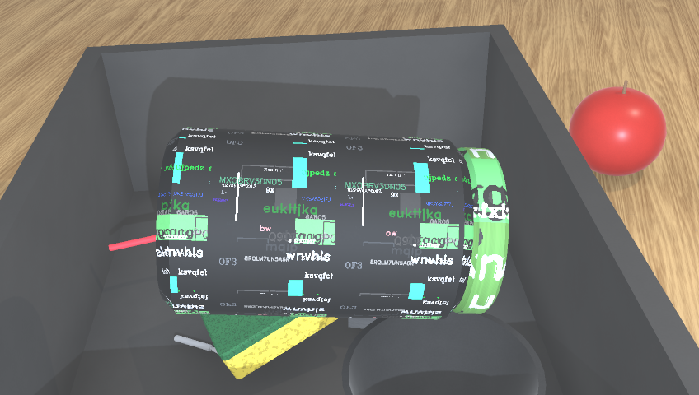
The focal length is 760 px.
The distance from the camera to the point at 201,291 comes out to 306 millimetres.
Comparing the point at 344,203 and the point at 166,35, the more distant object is the point at 166,35.
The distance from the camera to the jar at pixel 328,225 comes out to 301 millimetres.
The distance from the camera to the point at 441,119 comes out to 576 millimetres.
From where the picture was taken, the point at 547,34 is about 832 millimetres away.
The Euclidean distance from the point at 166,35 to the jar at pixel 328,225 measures 631 millimetres.
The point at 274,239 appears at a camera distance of 299 millimetres.
